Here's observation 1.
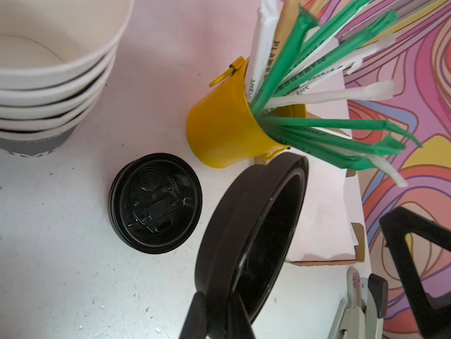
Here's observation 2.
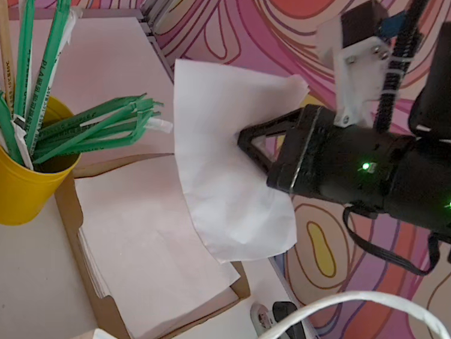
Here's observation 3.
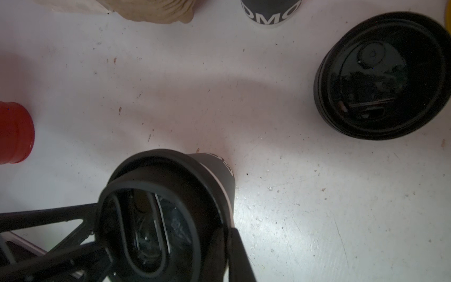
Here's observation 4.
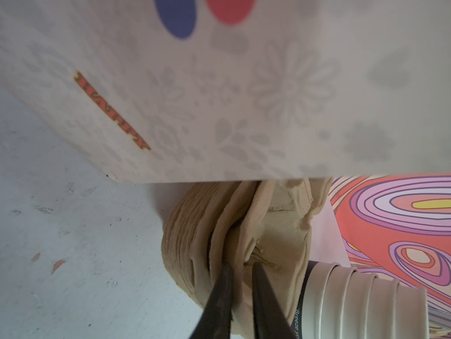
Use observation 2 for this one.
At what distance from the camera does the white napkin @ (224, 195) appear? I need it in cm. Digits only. 38.9
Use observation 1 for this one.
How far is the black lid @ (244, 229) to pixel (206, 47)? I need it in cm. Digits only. 33.0
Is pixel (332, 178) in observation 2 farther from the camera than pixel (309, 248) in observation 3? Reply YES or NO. YES
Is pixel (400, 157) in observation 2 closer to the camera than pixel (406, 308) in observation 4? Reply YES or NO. NO
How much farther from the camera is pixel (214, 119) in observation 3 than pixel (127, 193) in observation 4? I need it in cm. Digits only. 5.4
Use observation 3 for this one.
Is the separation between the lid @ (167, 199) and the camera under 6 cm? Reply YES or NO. NO
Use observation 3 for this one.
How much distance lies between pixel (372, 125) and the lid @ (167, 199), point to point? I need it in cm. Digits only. 17.3
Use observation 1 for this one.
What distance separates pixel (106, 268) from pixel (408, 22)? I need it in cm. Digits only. 77.1
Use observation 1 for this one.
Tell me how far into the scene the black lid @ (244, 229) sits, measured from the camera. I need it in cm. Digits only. 8.7
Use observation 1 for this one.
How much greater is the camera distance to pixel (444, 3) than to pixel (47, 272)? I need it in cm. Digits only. 34.0
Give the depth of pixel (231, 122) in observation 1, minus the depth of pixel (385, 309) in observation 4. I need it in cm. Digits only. 11.1
